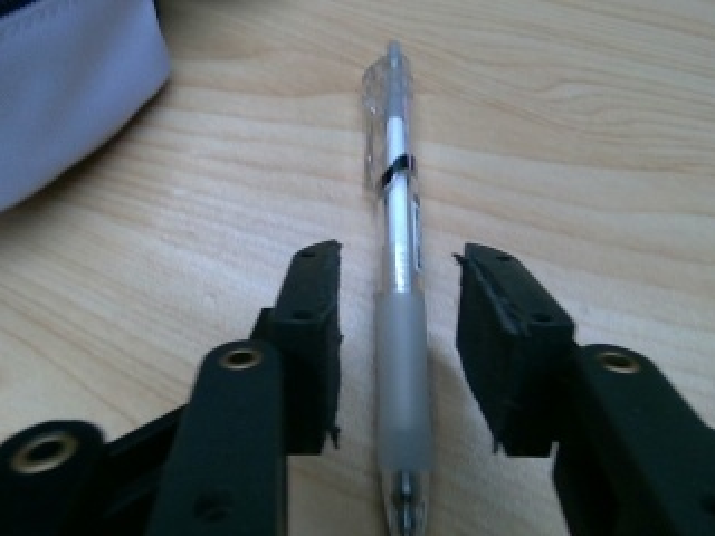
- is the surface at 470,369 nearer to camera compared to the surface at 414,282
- yes
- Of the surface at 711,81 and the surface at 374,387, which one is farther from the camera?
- The surface at 711,81, by depth.
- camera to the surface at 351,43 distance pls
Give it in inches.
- It's 7 inches away.
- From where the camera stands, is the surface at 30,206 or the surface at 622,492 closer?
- Closer: the surface at 622,492
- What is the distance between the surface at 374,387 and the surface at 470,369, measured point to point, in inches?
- Just about 1 inch.
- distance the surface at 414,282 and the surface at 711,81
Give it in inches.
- Somewhere around 6 inches.
